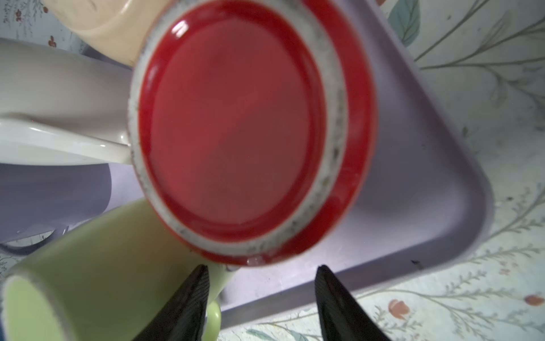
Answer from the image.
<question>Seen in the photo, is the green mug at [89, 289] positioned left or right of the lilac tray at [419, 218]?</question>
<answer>Left.</answer>
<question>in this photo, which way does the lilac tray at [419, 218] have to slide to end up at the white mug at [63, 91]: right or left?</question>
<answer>Left.</answer>
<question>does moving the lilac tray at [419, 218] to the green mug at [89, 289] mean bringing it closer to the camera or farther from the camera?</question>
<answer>Closer.</answer>
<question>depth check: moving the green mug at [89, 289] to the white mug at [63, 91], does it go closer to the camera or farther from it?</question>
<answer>Farther.</answer>
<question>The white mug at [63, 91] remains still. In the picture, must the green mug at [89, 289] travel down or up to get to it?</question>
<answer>Up.</answer>
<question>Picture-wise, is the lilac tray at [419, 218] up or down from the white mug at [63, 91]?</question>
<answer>Down.</answer>
